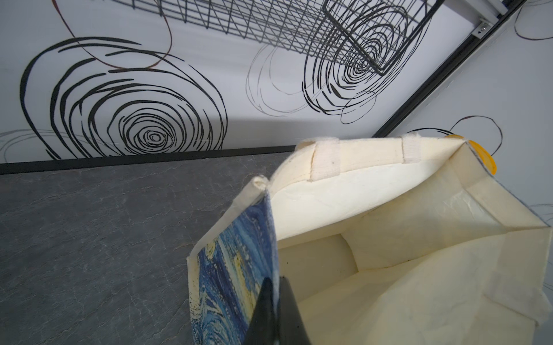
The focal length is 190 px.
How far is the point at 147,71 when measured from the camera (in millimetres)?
313

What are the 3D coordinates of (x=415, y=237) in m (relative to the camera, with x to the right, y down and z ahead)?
(0.215, 0.090, 0.295)

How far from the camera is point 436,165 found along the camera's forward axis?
0.252m

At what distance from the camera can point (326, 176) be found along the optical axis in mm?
165

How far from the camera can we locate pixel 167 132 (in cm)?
40.9

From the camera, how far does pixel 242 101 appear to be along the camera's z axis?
424 millimetres

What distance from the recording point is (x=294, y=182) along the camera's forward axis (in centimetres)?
15.1

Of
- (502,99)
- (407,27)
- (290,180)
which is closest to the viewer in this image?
(290,180)

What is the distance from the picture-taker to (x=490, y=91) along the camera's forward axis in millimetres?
517

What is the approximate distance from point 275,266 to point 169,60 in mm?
353

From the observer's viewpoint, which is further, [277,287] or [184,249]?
[184,249]

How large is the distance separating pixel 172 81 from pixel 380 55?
466 millimetres

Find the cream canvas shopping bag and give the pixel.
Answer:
[389,209]

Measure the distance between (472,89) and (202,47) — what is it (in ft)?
2.355

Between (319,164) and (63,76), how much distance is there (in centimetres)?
38.1

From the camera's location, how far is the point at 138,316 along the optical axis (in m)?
0.264

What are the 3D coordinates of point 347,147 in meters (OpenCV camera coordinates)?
(0.064, -0.022, 0.170)

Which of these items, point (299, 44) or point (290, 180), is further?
point (299, 44)
